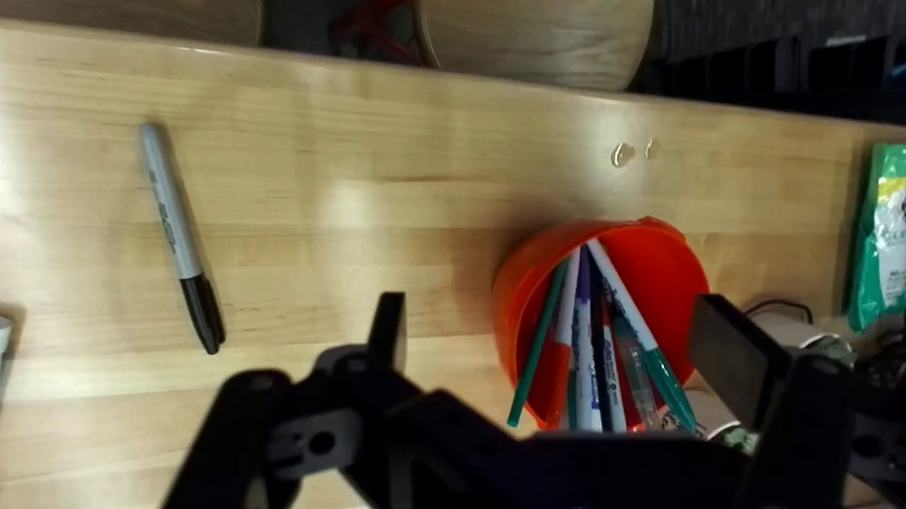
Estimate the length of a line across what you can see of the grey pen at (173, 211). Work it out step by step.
Physical size ~ 13.4 cm
Edges: (146, 124), (217, 352)
Size in the image = sqrt((217 - 146)**2 + (352 - 124)**2) = 239 px
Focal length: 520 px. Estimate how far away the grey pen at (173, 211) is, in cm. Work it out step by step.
Depth = focal length * physical size / size in the image = 520 * 13.4 / 239 = 29.2 cm
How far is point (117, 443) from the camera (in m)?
0.315
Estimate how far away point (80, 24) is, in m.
0.524
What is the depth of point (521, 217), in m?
0.361
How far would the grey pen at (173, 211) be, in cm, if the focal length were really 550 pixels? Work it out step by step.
Depth = focal length * physical size / size in the image = 550 * 13.4 / 239 = 30.8 cm
